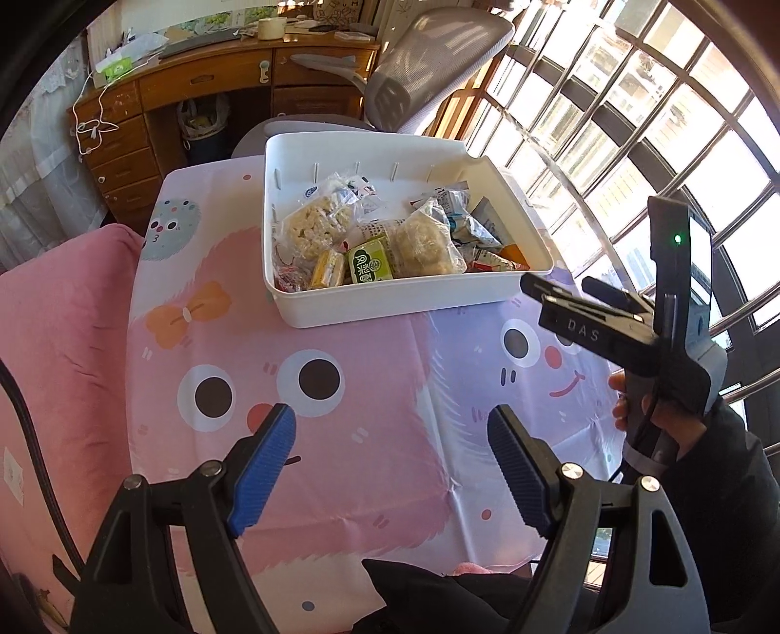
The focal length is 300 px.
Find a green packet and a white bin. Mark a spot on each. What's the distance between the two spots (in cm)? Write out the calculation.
Green packet: at (369, 265), depth: about 29.6 cm
White bin: at (404, 166), depth: about 40.8 cm
Difference across the image: about 19.0 cm
Depth difference = 40.8 - 29.6 = 11.2 cm
Straight-line distance = sqrt(difference across the image^2 + depth difference^2) = sqrt(19.0^2 + 11.2^2) = 22.1 cm
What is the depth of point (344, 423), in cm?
28.2
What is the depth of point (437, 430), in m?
0.299
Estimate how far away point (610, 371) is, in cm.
39.3
